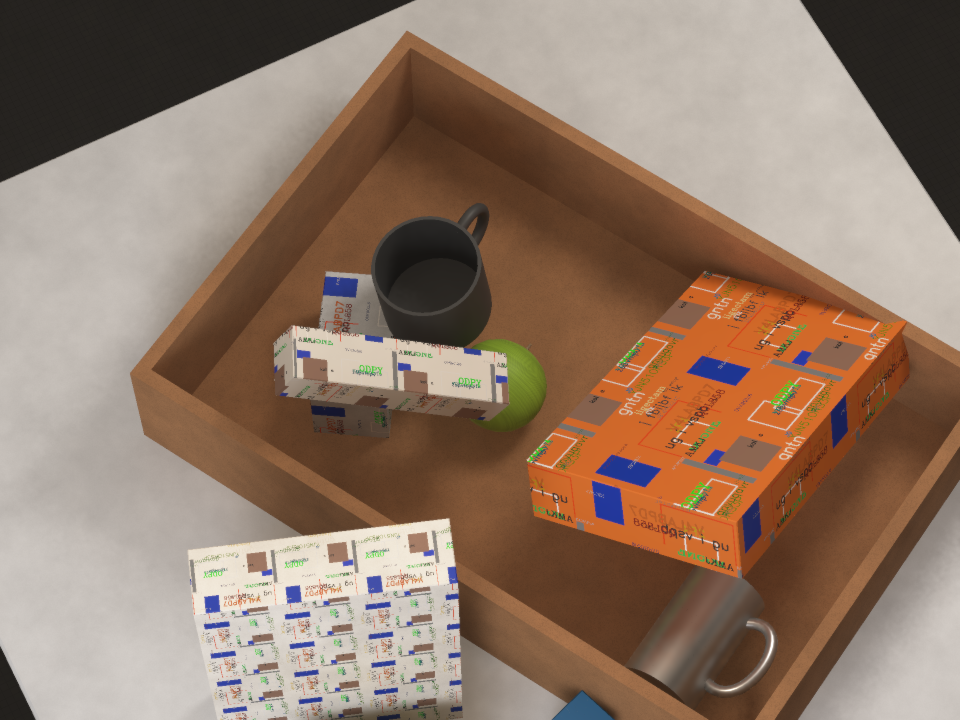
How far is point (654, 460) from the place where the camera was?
260.9cm

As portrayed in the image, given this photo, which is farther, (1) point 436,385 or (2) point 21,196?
(2) point 21,196

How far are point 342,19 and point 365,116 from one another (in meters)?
1.115

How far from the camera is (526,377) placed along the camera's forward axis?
275.6 centimetres

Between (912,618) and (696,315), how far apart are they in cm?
31.0

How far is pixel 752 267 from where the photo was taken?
278.9 cm

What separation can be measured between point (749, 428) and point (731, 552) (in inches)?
4.79

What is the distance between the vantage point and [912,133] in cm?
386.1

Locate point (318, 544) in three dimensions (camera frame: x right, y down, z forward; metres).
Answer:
(-0.121, 0.138, 2.455)

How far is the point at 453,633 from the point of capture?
8.303ft

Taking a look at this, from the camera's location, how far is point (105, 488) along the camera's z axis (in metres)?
2.796

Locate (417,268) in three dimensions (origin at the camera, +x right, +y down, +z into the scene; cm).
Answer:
(-5.3, -7.8, 279.4)

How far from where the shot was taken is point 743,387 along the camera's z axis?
267.6cm

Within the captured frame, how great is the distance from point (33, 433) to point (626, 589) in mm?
526

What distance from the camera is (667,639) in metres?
2.659

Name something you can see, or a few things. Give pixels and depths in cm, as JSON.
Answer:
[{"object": "mug", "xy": [703, 638], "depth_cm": 265.9}]

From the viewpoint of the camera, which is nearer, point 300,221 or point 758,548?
point 758,548

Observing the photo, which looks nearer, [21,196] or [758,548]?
[758,548]
